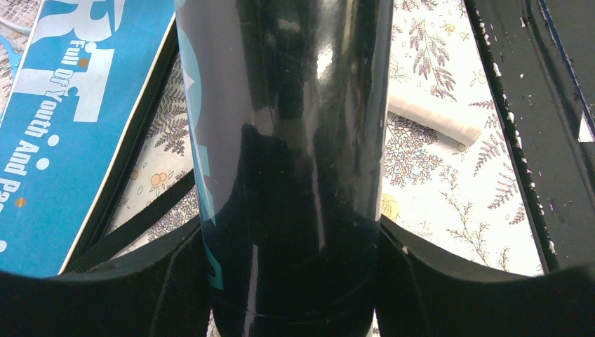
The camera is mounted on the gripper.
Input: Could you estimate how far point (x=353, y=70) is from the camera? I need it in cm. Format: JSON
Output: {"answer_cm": 7.7}
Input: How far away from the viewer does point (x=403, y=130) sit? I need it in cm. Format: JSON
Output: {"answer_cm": 27.7}
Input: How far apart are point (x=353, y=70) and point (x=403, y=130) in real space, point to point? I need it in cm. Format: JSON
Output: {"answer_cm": 21.6}
